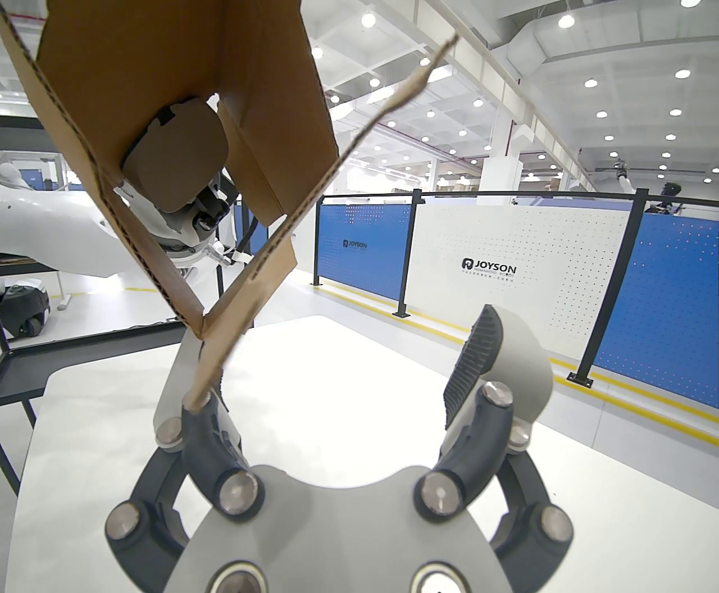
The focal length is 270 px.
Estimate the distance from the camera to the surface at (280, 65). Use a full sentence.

The distance from the camera to the surface at (280, 65) is 9.4 centimeters.

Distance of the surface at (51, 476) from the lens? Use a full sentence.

Measured from the camera, the surface at (51, 476) is 26.4 centimeters away.

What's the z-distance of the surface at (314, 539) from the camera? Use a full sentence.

The surface at (314, 539) sits 5.4 centimeters from the camera.

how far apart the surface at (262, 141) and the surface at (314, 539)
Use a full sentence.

distance from the surface at (262, 141) to the surface at (314, 539) is roughly 14.9 centimeters

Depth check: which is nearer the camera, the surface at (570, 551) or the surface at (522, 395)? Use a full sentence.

Looking at the surface at (570, 551) and the surface at (522, 395), what sits nearer the lens is the surface at (522, 395).

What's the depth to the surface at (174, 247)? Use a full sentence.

Relative to the camera, the surface at (174, 247) sits at a depth of 26.0 centimeters.

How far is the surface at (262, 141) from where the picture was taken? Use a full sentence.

From the lens, the surface at (262, 141) is about 13.0 centimeters away.

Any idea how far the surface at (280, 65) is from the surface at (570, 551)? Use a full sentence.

The real-world distance between the surface at (280, 65) and the surface at (570, 551) is approximately 42.3 centimeters.

